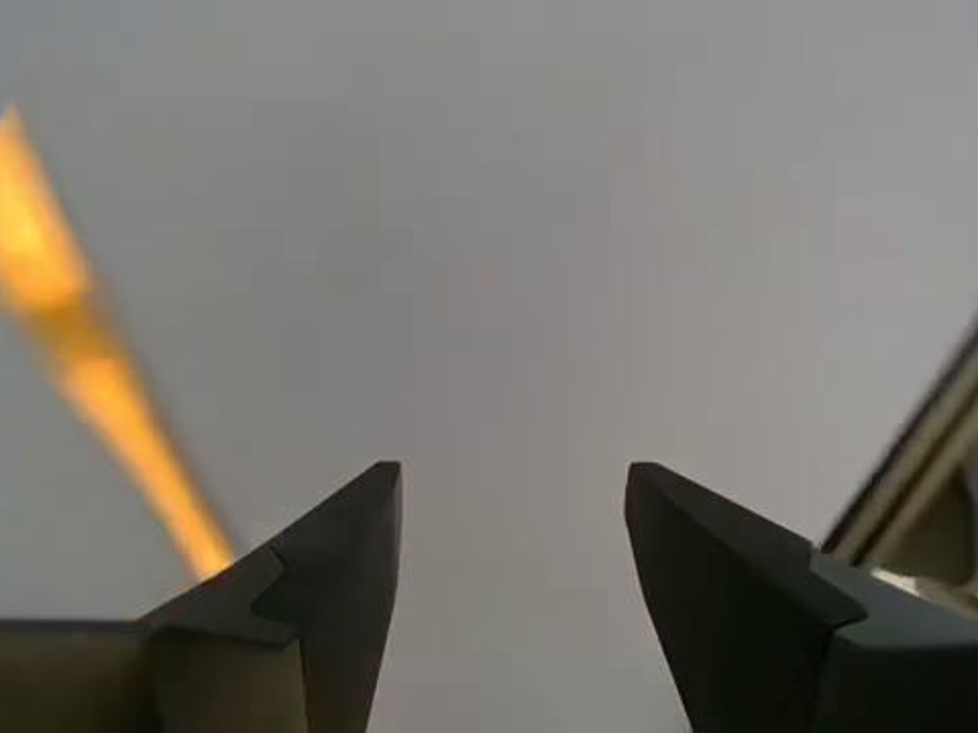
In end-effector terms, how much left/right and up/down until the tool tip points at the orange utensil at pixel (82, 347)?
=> left: 9 centimetres / up: 1 centimetre
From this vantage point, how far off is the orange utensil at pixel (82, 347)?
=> 13 centimetres
